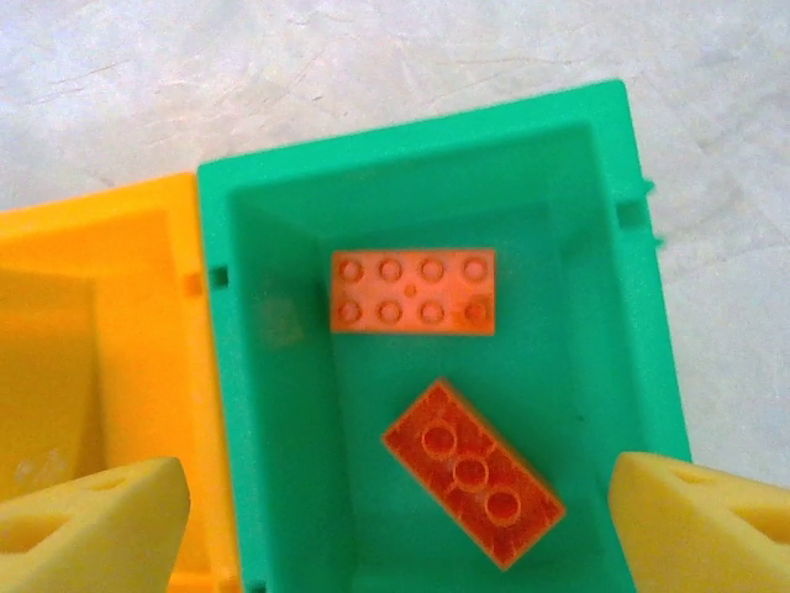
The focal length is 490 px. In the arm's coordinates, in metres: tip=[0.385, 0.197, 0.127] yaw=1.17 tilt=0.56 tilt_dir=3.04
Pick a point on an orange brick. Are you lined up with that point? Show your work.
Orange brick: at (478, 478)
Going straight down, the gripper lands at: (440, 409)
Gap right in the picture ~ 0.013 m
Gap up in the picture ~ -0.025 m
Picture right, in the arm's axes = (cos(yaw), sin(yaw)) = (cos(1.17), sin(1.17)) = (0.390, 0.921)
Picture up, in the arm's axes = (-sin(yaw), cos(yaw)) = (-0.921, 0.390)
Move = gap right * picture right + gap up * picture up = 0.013 * (0.390, 0.921) + (-0.025) * (-0.921, 0.390) = (0.028, 0.002) m
New position = tip + move = (0.385, 0.197) + (0.028, 0.002) = (0.413, 0.199) m
Length of the move = sqrt(0.028**2 + 0.002**2) = 0.028 m
Lined up (within 0.02 m)? 0.028 >= 0.02, so no
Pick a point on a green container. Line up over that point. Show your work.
Green container: at (536, 179)
Going straight down, the gripper lands at: (440, 409)
Gap right in the picture ~ 0.036 m
Gap up in the picture ~ 0.080 m
Picture right, in the arm's axes = (cos(yaw), sin(yaw)) = (cos(1.17), sin(1.17)) = (0.390, 0.921)
Picture up, in the arm's axes = (-sin(yaw), cos(yaw)) = (-0.921, 0.390)
Move = gap right * picture right + gap up * picture up = 0.036 * (0.390, 0.921) + 0.080 * (-0.921, 0.390) = (-0.060, 0.064) m
New position = tip + move = (0.385, 0.197) + (-0.060, 0.064) = (0.325, 0.261) m
Length of the move = sqrt((-0.060)**2 + 0.064**2) = 0.088 m
Lined up already (within 0.02 m)? 0.088 >= 0.02, so no
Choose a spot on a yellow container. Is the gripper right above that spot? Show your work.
Yellow container: at (108, 371)
Going straight down, the gripper lands at: (440, 409)
Gap right in the picture ~ -0.163 m
Gap up in the picture ~ 0.012 m
Picture right, in the arm's axes = (cos(yaw), sin(yaw)) = (cos(1.17), sin(1.17)) = (0.390, 0.921)
Picture up, in the arm's axes = (-sin(yaw), cos(yaw)) = (-0.921, 0.390)
Move = gap right * picture right + gap up * picture up = -0.163 * (0.390, 0.921) + 0.012 * (-0.921, 0.390) = (-0.075, -0.145) m
New position = tip + move = (0.385, 0.197) + (-0.075, -0.145) = (0.310, 0.052) m
Length of the move = sqrt((-0.075)**2 + (-0.145)**2) = 0.163 m
Lined up (within 0.02 m)? 0.163 >= 0.02, so no
